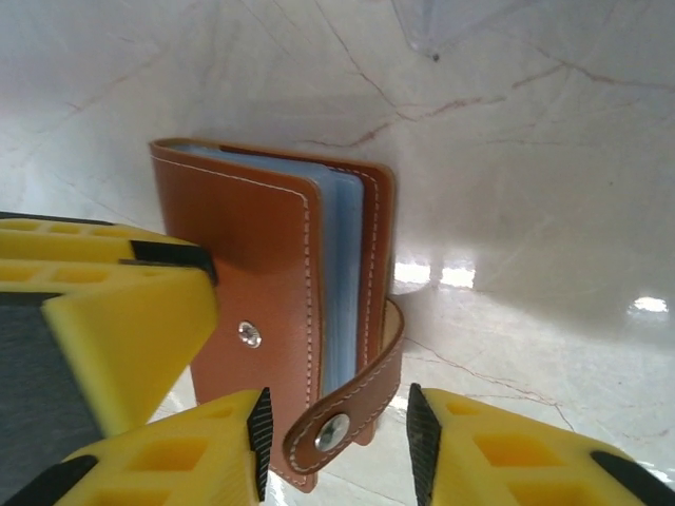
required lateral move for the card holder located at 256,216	left
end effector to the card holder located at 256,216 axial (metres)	0.033
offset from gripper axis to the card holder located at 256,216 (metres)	0.021 left / 0.034 up
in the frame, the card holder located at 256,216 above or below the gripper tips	above
